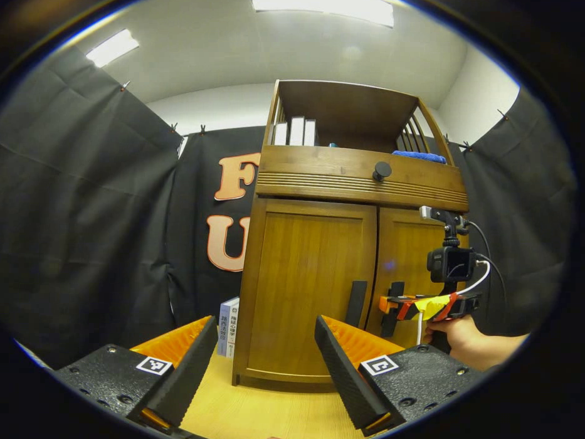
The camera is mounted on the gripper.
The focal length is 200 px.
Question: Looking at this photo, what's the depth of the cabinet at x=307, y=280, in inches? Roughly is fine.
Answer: 15 in.

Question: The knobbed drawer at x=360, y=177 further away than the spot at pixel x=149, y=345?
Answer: Yes.

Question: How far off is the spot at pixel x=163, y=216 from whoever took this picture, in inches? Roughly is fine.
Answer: 38 in.

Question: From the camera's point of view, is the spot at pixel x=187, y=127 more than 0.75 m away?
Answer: Yes.

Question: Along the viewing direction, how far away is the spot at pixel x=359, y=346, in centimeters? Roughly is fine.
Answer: 10 cm.

